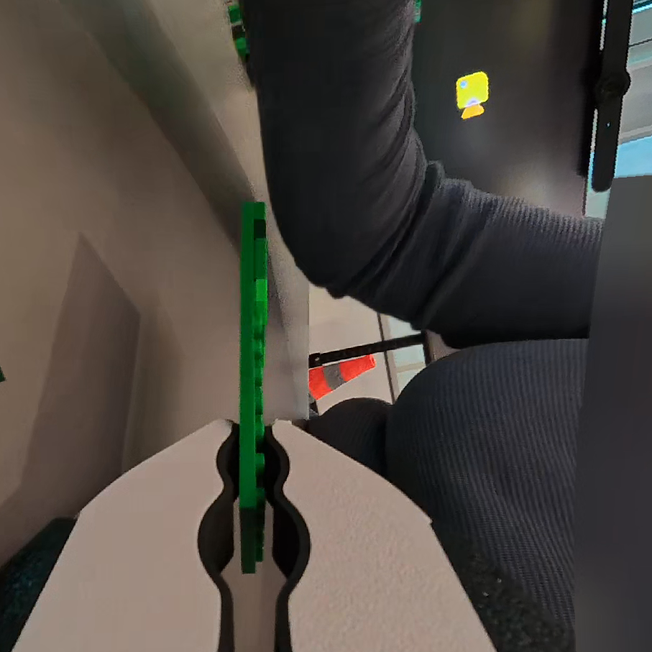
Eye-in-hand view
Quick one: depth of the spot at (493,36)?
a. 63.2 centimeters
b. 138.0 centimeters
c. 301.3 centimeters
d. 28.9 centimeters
c
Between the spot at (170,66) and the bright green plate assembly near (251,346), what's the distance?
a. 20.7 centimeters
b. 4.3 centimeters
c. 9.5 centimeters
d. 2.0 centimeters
a
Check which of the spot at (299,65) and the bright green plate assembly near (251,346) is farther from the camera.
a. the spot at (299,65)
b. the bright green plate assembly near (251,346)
a
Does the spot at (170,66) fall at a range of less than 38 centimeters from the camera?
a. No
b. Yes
b
